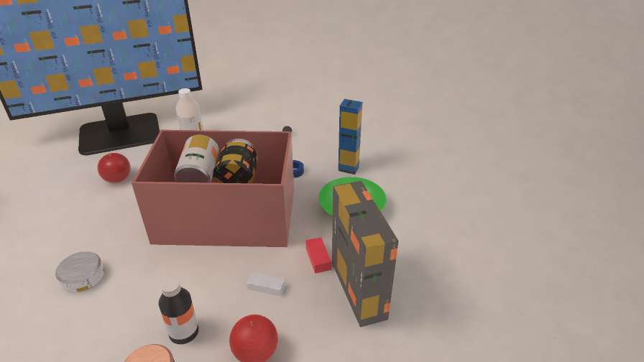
Along the camera's viewing axis, the bottle at (177, 312) is 0.816 m out.
The straight-line distance between the can at (197, 160) and the bottle at (177, 312) is 0.312 m.
Looking through the camera, the can at (197, 160) is about 0.984 m away.
Relative to the camera, the monitor at (95, 62) sits at a depth of 1.278 m.
Between the spot at pixel (82, 261) and the spot at pixel (343, 121), the more distant from the lens is the spot at pixel (343, 121).
